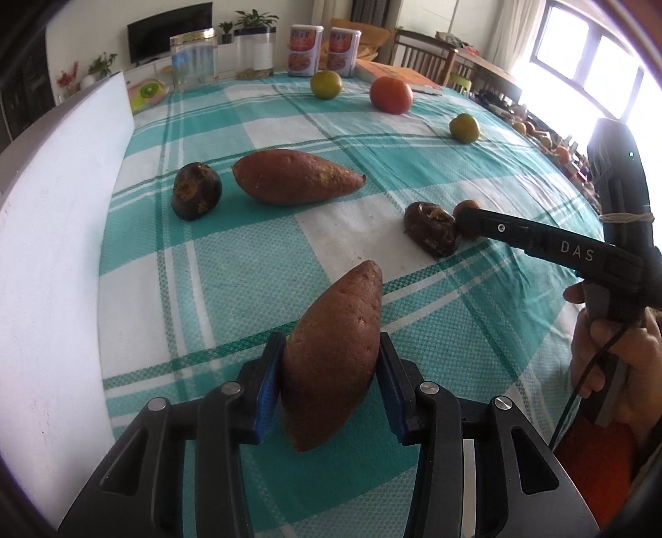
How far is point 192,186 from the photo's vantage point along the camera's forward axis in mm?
151

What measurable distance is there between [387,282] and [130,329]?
159 mm

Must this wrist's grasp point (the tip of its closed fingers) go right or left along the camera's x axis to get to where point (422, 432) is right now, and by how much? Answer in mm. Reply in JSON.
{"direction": "right", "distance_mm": 29}

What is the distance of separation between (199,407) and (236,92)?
17.23 inches

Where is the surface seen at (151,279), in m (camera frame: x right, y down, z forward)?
(-0.111, 0.003, 0.134)

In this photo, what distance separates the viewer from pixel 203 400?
2.61 inches

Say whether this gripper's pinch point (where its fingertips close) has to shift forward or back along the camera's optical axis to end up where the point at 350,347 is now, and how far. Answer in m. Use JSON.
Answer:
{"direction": "back", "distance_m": 0.040}

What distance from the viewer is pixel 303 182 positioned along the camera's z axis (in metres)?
0.161

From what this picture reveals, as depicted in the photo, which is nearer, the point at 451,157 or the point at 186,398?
the point at 186,398

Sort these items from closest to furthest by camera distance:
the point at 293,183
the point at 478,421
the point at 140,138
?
the point at 478,421 → the point at 293,183 → the point at 140,138

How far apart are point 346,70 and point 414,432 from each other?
0.599 meters

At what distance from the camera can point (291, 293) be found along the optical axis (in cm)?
14.3

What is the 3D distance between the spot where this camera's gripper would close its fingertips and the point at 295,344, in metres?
0.038

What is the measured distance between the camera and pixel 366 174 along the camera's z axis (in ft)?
0.706

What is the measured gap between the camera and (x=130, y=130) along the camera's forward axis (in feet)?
0.753

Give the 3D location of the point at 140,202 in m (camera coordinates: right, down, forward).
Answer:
(-0.159, -0.061, 0.168)

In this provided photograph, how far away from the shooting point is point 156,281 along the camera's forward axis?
0.134 meters

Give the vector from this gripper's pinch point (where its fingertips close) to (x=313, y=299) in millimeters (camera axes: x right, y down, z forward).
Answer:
(-8, -20, 12)

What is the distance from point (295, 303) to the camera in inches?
5.52

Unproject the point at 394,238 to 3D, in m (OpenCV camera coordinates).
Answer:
(0.047, -0.025, 0.175)

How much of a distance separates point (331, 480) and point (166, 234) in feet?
0.593

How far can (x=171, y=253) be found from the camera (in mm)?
146

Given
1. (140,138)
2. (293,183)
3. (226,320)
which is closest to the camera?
(226,320)

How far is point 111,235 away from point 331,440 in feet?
0.687

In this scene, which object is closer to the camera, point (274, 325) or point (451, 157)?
point (274, 325)

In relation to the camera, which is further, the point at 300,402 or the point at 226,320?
the point at 226,320

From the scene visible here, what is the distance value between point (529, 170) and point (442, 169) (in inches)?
10.52
